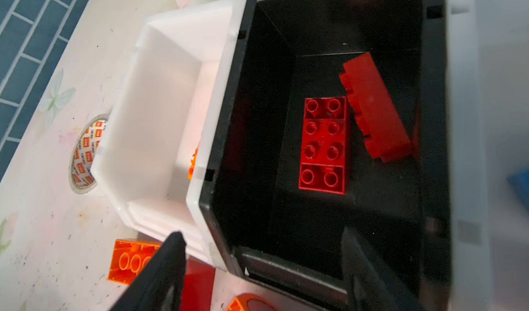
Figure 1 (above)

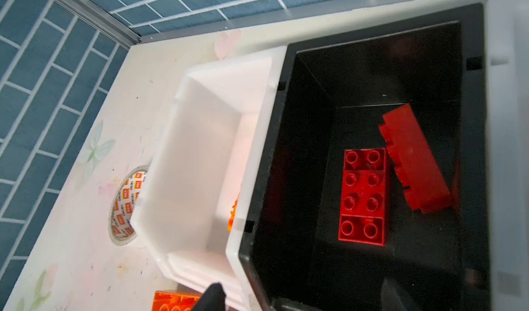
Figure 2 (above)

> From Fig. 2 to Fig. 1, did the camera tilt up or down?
down
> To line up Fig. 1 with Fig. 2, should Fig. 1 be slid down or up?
down
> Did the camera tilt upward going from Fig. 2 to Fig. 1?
no
